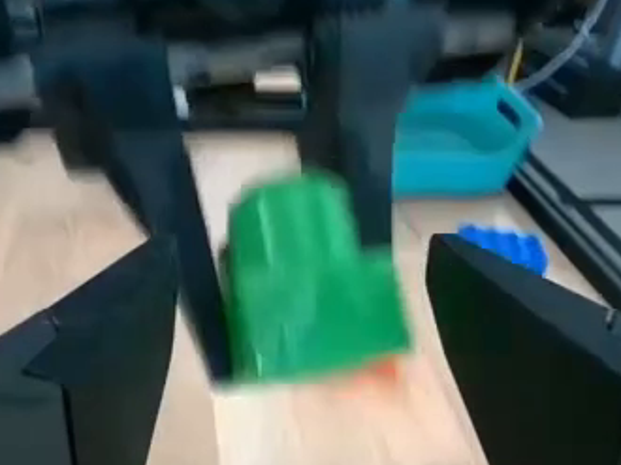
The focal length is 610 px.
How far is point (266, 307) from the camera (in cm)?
10.7
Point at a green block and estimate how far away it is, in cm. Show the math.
Pixel: (318, 322)
Opposite edges: (285, 180), (327, 371)
Apparent span = √((327 − 285)² + (371 − 180)²) = 196 px
Actual span ≈ 3.5 cm
Depth = focal length × actual span ÷ apparent span = 610 × 3.5 ÷ 196 = 10.9 cm
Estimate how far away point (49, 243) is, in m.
0.446
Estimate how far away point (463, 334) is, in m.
0.091
